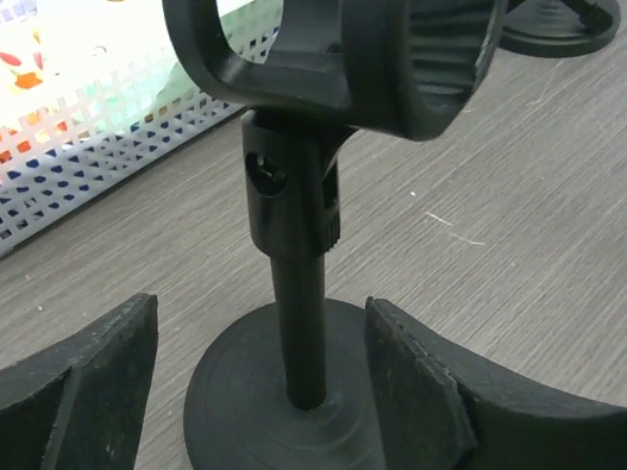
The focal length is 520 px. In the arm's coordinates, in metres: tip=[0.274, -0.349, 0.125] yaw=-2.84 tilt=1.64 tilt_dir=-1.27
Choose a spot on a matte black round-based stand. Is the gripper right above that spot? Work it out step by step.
Matte black round-based stand: pixel (290, 437)
Going straight down, the gripper lands at: (261, 309)
Gap right in the image ≈ 0.003 m
Gap up in the image ≈ 0.001 m
Image right, in the arm's axes = (cos(yaw), sin(yaw)) = (cos(-2.84), sin(-2.84)) = (-0.955, -0.297)
Image up, in the arm's axes = (-sin(yaw), cos(yaw)) = (0.297, -0.955)
Move = gap right × image right + gap up × image up = 0.003 × (-0.955, -0.297) + 0.001 × (0.297, -0.955) = (-0.003, -0.002) m
New position = tip + move = (0.274, -0.349) + (-0.003, -0.002) = (0.271, -0.351) m
Length of the move = √((-0.003)² + (-0.002)²) = 0.004 m
Lined up (within 0.02 m)? 0.004 < 0.02, so yes
